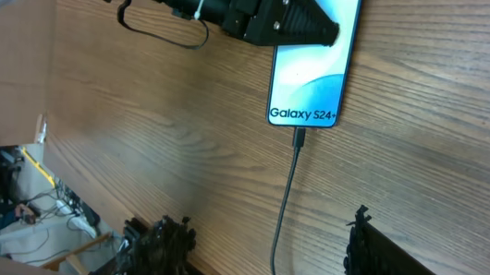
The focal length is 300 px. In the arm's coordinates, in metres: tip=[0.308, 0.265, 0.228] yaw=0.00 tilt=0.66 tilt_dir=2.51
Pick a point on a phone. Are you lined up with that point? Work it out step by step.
Phone: at (311, 66)
Going straight down, the gripper lands at: (398, 150)
Error right in the picture: about -0.079 m
Error up in the picture: about 0.083 m
Picture right, in the arm's axes = (cos(yaw), sin(yaw)) = (cos(0.00), sin(0.00)) = (1.000, 0.000)
Picture up, in the arm's axes = (-sin(yaw), cos(yaw)) = (0.000, 1.000)
Move = error right * picture right + error up * picture up = -0.079 * (1.000, 0.000) + 0.083 * (0.000, 1.000) = (-0.079, 0.083) m
Goal = tip + move = (0.308, 0.265) + (-0.079, 0.083) = (0.229, 0.348) m
Distance to move = sqrt((-0.079)^2 + 0.083^2) = 0.115 m
Lined up (within 0.02 m)? 0.115 >= 0.02, so no
